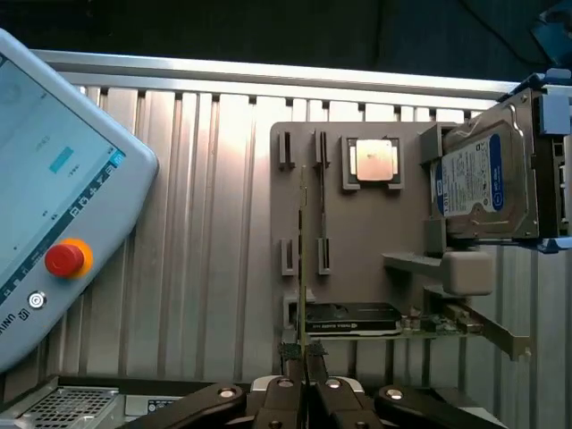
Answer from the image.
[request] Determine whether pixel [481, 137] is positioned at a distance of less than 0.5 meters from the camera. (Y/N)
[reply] Y
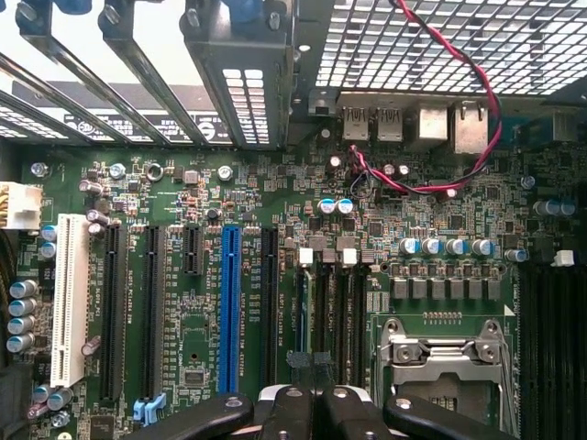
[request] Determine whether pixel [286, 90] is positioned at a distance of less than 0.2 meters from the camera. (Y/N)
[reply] Y
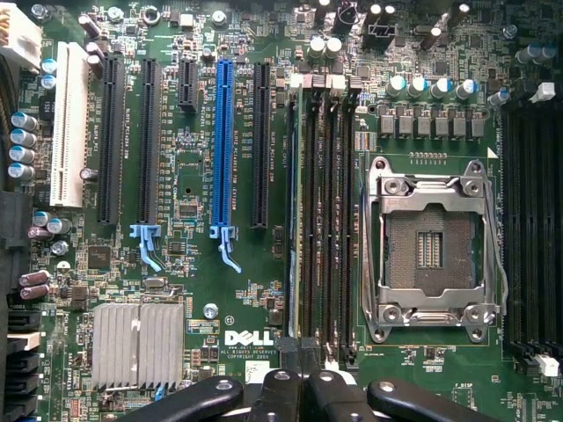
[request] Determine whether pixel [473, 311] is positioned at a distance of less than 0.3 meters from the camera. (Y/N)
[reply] Y
